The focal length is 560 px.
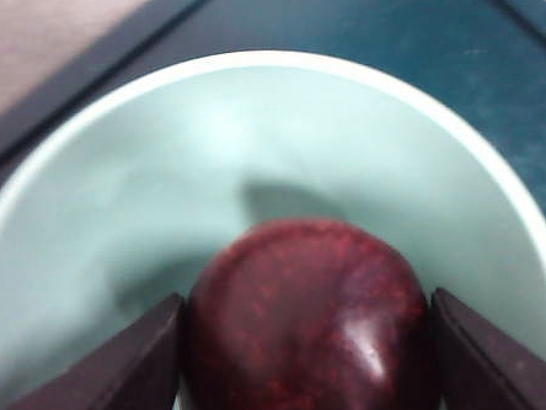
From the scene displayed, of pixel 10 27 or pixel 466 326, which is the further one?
pixel 10 27

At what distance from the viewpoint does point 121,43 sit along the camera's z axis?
7.11 inches

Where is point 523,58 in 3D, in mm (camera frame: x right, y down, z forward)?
(87, -51, 188)

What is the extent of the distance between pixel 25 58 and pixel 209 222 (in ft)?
0.266

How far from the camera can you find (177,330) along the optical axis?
114 mm

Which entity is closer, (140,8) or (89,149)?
(89,149)

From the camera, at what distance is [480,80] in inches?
7.30

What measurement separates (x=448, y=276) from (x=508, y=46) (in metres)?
0.097

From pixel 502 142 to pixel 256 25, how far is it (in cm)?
9.1

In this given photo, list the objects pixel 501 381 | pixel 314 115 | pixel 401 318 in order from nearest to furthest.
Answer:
1. pixel 501 381
2. pixel 401 318
3. pixel 314 115

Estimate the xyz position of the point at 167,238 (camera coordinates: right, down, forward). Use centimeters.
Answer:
(-3.0, 0.9, 16.3)

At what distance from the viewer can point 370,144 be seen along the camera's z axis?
138 millimetres

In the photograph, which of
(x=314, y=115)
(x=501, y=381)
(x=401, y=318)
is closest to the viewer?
(x=501, y=381)

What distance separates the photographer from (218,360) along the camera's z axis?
105 mm

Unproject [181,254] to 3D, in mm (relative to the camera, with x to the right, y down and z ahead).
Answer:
(-27, 14, 166)

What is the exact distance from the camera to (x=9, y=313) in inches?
4.76

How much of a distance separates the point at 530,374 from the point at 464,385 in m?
0.017

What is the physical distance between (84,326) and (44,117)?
0.223 feet

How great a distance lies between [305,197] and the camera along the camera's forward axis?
0.547 ft

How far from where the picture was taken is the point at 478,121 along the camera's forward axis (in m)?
0.182

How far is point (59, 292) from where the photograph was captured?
0.444ft

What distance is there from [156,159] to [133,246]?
1.08 inches
